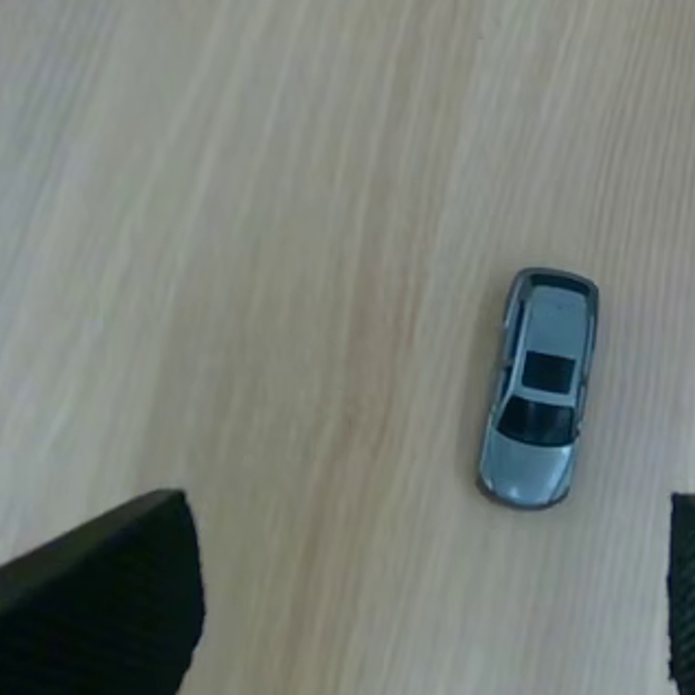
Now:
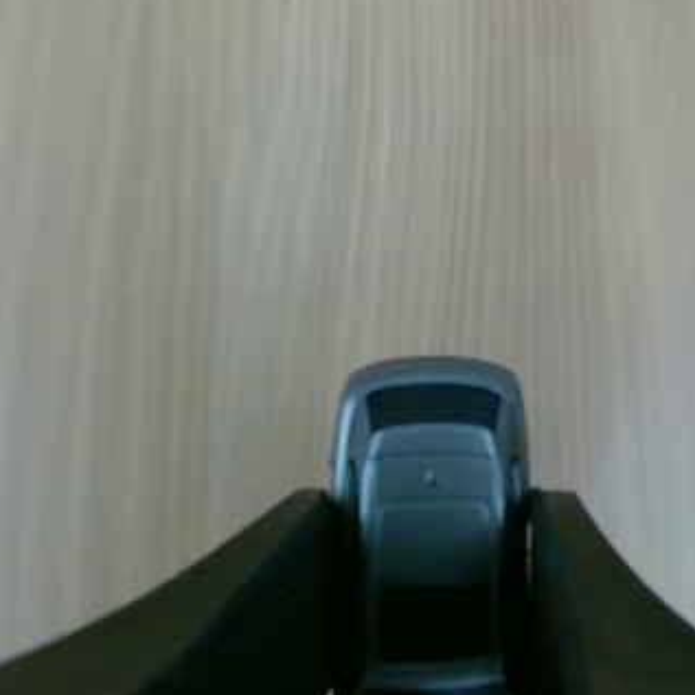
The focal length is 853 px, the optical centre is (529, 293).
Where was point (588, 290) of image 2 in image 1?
out of view
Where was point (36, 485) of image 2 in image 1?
[349, 127]
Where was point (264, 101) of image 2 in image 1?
out of view
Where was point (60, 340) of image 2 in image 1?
[375, 46]
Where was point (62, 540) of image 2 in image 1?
[360, 164]
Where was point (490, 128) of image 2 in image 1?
out of view
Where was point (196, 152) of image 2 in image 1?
out of view
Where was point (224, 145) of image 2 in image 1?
out of view
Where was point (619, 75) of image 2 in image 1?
out of view
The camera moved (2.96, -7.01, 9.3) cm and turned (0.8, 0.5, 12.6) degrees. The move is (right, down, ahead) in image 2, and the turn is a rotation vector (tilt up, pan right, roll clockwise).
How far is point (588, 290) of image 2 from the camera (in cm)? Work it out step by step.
In image 1: out of view, so can't triangulate
Estimated depth ≈ 19.5 cm
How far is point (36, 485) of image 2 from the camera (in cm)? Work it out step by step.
In image 1: (349, 127)
Lens distortion: small
With the camera's turn undone = (349, 127) rotated by (-0.8, -0.5, -12.6) degrees = (311, 183)
Disparity in y = 183 - 485 = -302 px
Pixels from centre = 183 - 293 = -110 px
Depth = (focal length * move down - pixels from centre * move ahead) / disparity = (853 * (-7.01) - (-110) * 9.3) / (-302) = (-5979.53 - (-1023)) / (-302) = -4956.53 / (-302) = 16.4 cm
